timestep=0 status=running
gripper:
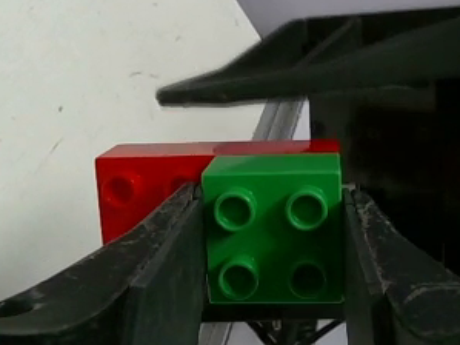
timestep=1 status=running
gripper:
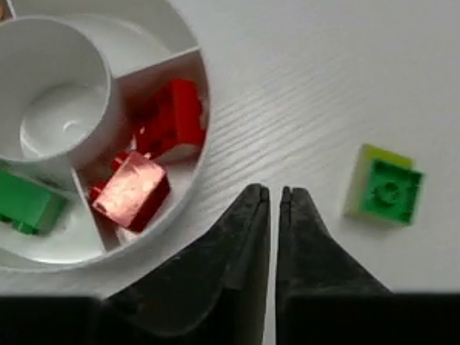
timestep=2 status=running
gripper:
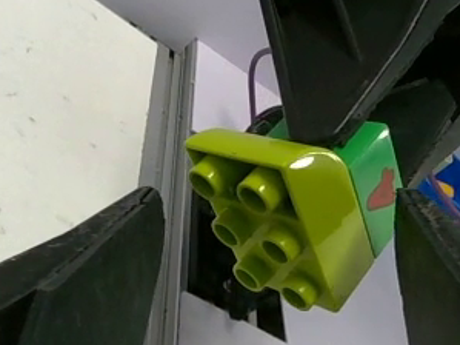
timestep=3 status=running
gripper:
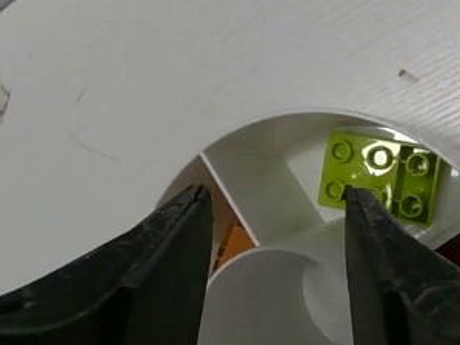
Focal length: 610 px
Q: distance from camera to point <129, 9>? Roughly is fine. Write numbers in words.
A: thirty-five centimetres
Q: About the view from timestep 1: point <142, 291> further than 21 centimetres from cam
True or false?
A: false
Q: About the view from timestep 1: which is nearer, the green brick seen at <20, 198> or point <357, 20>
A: the green brick seen at <20, 198>
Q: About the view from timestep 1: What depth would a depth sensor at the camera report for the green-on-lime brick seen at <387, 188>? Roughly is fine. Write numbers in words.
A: thirty-four centimetres
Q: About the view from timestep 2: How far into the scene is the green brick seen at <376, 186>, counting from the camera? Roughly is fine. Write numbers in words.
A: sixteen centimetres
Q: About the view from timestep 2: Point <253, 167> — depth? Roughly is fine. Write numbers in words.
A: fourteen centimetres
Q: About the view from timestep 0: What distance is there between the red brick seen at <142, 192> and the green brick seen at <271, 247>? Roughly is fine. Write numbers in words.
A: four centimetres
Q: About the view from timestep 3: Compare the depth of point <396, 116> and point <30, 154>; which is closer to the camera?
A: point <396, 116>
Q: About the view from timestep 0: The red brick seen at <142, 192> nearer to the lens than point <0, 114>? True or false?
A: true
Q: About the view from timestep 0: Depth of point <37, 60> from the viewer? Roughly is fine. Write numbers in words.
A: forty-two centimetres
